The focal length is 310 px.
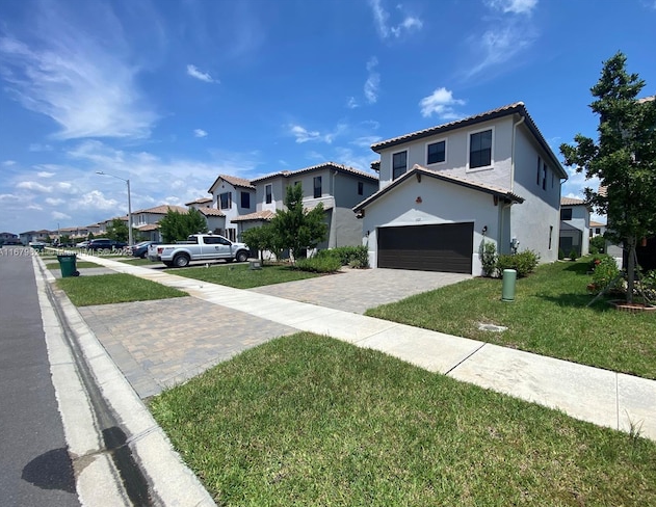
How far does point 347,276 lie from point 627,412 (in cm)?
1126

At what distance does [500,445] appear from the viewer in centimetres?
272

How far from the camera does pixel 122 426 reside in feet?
10.8

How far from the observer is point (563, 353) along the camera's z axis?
15.5 ft

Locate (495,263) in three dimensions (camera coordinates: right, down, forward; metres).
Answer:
(7.10, 0.42, 13.19)

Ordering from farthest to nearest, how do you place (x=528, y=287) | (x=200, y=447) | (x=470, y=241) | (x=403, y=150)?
(x=403, y=150) > (x=470, y=241) > (x=528, y=287) > (x=200, y=447)

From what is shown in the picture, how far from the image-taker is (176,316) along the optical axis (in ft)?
24.2

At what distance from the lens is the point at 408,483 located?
91.4 inches

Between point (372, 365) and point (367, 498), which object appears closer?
point (367, 498)

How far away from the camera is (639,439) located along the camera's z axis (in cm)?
278

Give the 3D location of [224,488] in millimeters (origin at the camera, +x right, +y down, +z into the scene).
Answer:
(-779, 1763, 2332)

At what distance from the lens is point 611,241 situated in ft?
25.2

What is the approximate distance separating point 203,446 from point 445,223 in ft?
46.3

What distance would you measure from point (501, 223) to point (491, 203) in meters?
1.08

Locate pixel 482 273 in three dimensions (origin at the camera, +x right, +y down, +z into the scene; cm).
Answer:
(677, 89, 1359)

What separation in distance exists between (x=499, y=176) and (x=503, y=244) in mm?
3297

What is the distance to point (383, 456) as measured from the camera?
2596 mm

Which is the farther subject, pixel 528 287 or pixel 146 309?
pixel 528 287

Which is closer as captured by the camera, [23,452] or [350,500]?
[350,500]

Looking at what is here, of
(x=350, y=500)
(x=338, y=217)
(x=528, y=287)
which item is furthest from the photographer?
(x=338, y=217)

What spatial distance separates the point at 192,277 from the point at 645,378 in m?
15.1

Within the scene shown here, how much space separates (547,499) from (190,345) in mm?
5058

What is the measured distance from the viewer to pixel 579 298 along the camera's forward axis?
8.36 meters
